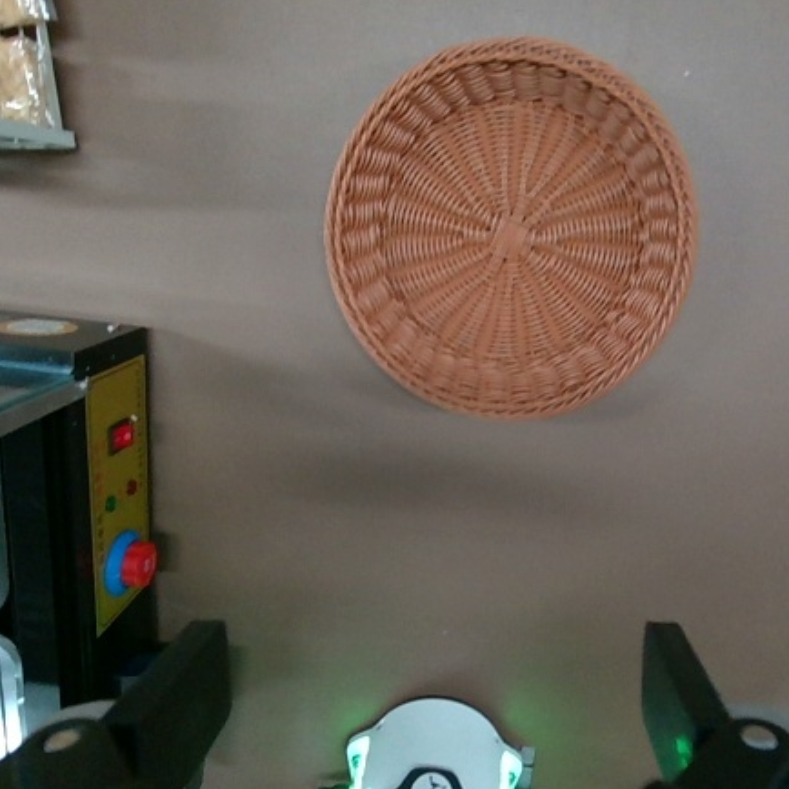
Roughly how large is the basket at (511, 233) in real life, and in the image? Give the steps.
Real size ≈ 29.1 cm
Edge pixels: (511, 39), (511, 417)
Size in pixels = 417 - 39 = 378 px
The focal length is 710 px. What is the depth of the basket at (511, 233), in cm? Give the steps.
Distance = focal length · real size / size in pixels = 710 · 29.1 / 378 = 54.7 cm
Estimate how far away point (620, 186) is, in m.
0.578
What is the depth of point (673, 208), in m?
0.551
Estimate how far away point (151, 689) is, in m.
0.119
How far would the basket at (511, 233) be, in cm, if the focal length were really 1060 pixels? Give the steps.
Distance = focal length · real size / size in pixels = 1060 · 29.1 / 378 = 81.6 cm
